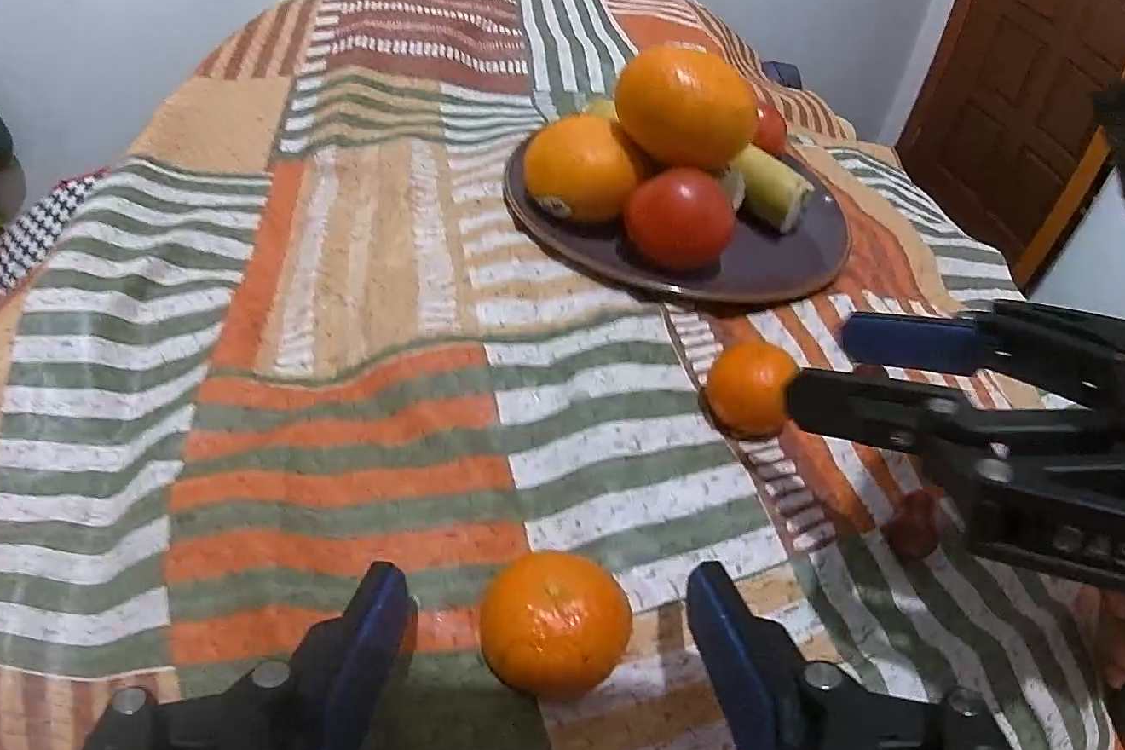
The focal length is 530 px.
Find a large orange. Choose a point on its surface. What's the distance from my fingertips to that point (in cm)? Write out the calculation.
Where the fingertips would meet: at (549, 573), depth ~ 13.1 cm
Large orange: at (555, 615), depth ~ 11.1 cm
Ahead = object depth - fingertip depth = 11.1 - 13.1 = -2.0 cm
Right of the fingertips ~ 0.1 cm
Down from the fingertips ~ 0.5 cm
Straight-line distance = sqrt(ahead**2 + right**2 + down**2) = sqrt((-2.0)**2 + 0.1**2 + 0.5**2) = 2.1 cm
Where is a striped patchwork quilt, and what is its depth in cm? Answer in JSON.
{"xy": [294, 354], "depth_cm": 19.6}
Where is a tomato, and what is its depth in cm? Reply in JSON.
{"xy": [677, 219], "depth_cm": 20.1}
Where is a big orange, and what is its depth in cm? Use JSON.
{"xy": [749, 377], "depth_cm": 16.3}
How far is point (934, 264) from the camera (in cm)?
26.2
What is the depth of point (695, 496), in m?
0.16
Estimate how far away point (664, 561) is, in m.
0.15
